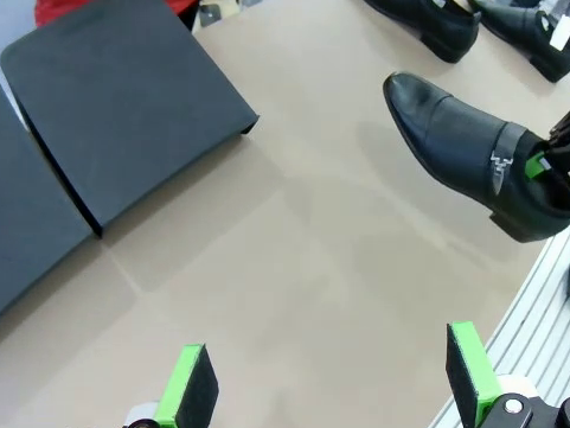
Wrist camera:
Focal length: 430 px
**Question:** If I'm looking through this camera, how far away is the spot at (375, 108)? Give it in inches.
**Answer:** 23.9

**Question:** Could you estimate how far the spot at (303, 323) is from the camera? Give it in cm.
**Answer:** 45.7

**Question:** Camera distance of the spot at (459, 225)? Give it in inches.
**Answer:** 21.5

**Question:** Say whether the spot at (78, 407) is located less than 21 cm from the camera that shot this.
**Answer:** nope

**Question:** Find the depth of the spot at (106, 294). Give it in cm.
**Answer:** 43.1

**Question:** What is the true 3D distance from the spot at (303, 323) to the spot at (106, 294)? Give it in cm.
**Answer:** 21.7

